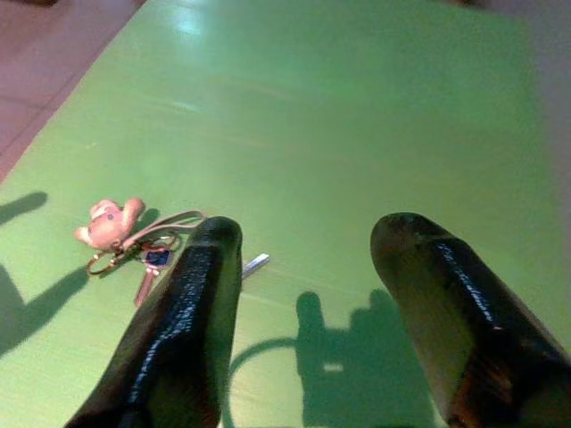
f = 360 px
### In this image, which is closer: the key blade at x=254, y=263 or pixel x=525, y=177?
The key blade at x=254, y=263 sits closer.

### i need the depth for pixel x=508, y=101
No need to be exact.
About 373 millimetres.

### Could you estimate how far the pale pink charm at x=108, y=223 is from the camera? No need to be exact.
Estimated at 244 millimetres.

### In this picture, how far from the camera is pixel x=418, y=227? No need to be exact.
Roughly 86 millimetres.

### What's the depth to pixel x=79, y=127? No need to be exact.
It's about 306 millimetres away.

### Which is closer to where the photo was taken from, pixel x=320, y=165 or pixel x=134, y=208?
pixel x=134, y=208

### So how far away from us is pixel x=439, y=404 in this picture? No need to be exact.
It's roughly 73 millimetres from the lens.

